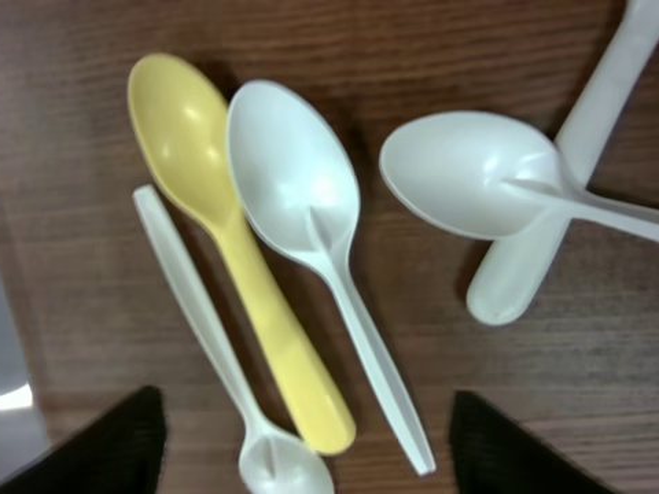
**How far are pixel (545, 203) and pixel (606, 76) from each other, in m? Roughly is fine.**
0.04 m

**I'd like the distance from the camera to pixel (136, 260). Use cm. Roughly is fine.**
16 cm

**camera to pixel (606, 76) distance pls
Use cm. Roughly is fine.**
14 cm

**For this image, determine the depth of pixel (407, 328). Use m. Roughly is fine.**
0.17 m

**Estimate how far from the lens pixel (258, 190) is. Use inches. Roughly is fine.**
6 in

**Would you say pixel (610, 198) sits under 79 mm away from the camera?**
no

